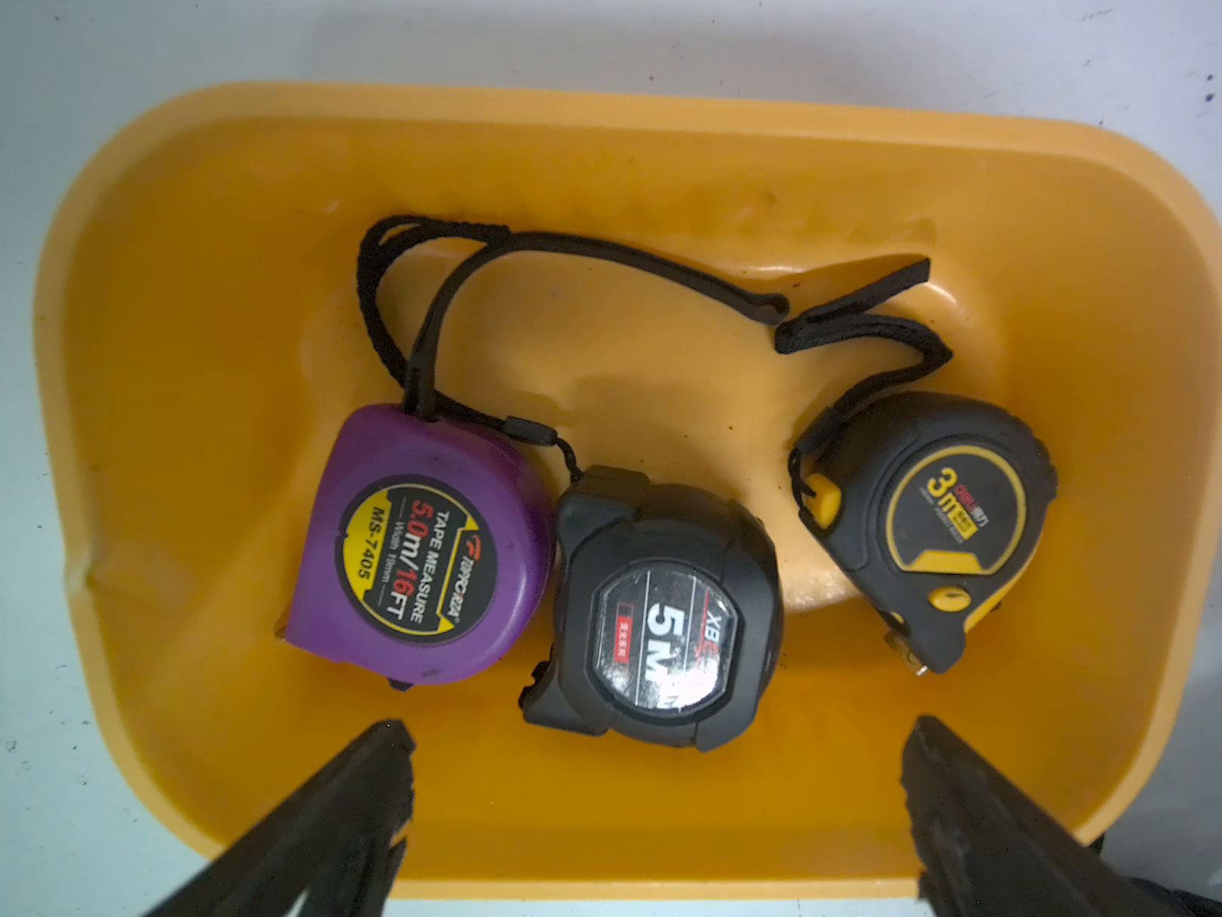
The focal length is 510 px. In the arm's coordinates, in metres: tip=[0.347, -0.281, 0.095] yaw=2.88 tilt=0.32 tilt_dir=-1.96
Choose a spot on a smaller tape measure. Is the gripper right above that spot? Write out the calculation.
Smaller tape measure: at (670, 609)
Where the gripper would land: (652, 628)
Offset right in the picture ≈ 0.005 m
Offset up in the picture ≈ 0.005 m
Picture right, in the arm's axes = (cos(yaw), sin(yaw)) = (cos(2.88), sin(2.88)) = (-0.966, 0.259)
Picture up, in the arm's axes = (-sin(yaw), cos(yaw)) = (-0.259, -0.966)
Move = offset right · picture right + offset up · picture up = 0.005 · (-0.966, 0.259) + 0.005 · (-0.259, -0.966) = (-0.006, -0.004) m
New position = tip + move = (0.347, -0.281) + (-0.006, -0.004) = (0.341, -0.285) m
Distance to move = √((-0.006)² + (-0.004)²) = 0.007 m
Lined up (within 0.02 m)? 0.007 < 0.02, so yes
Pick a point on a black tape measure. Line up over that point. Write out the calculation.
Black tape measure: at (929, 479)
Where the gripper would land: (652, 628)
Offset right in the picture ≈ 0.075 m
Offset up in the picture ≈ 0.037 m
Picture right, in the arm's axes = (cos(yaw), sin(yaw)) = (cos(2.88), sin(2.88)) = (-0.966, 0.259)
Picture up, in the arm's axes = (-sin(yaw), cos(yaw)) = (-0.259, -0.966)
Move = offset right · picture right + offset up · picture up = 0.075 · (-0.966, 0.259) + 0.037 · (-0.259, -0.966) = (-0.082, -0.016) m
New position = tip + move = (0.347, -0.281) + (-0.082, -0.016) = (0.265, -0.297) m
Distance to move = √((-0.082)² + (-0.016)²) = 0.084 m
Lined up to begin with (within 0.02 m)? 0.084 ≥ 0.02, so no
